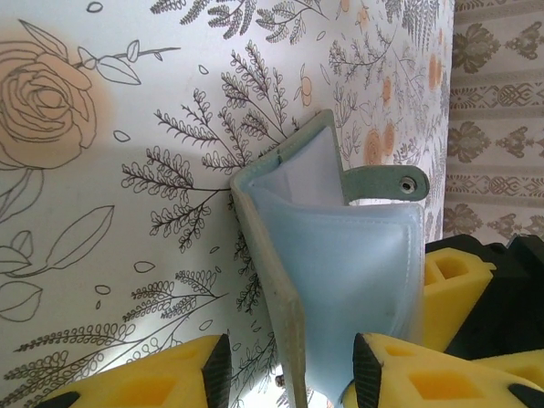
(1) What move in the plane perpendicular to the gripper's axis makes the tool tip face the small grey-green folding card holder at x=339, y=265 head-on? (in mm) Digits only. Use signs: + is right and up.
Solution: [14, 12]
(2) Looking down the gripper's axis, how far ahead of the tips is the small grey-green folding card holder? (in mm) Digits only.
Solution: 22
